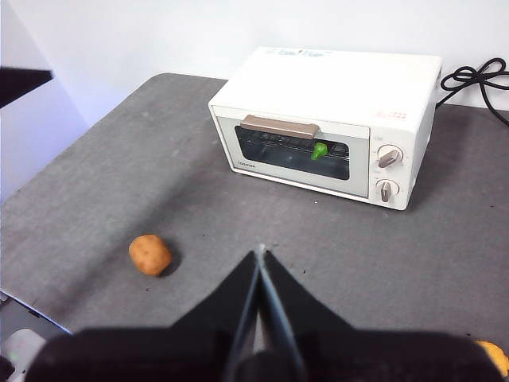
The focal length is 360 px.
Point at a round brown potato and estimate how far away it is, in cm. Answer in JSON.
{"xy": [151, 256], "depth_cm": 62.4}
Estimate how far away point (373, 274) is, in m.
0.58
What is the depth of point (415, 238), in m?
0.61
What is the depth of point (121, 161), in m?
0.91
